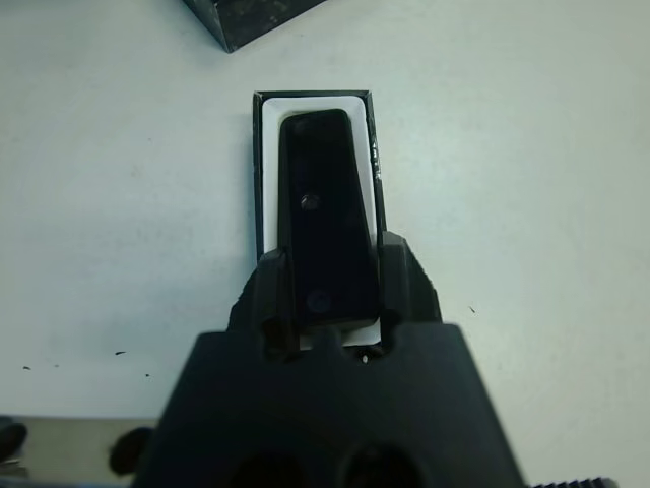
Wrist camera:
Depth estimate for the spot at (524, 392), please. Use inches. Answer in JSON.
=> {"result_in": 5.2}
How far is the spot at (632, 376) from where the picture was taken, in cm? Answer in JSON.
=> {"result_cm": 13.8}
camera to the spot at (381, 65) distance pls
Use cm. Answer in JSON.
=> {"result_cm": 14.5}
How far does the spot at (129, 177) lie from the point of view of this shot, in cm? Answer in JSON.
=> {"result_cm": 12.3}
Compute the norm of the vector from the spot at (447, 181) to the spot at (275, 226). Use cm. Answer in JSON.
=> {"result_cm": 8.4}
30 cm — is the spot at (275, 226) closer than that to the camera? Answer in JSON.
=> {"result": true}
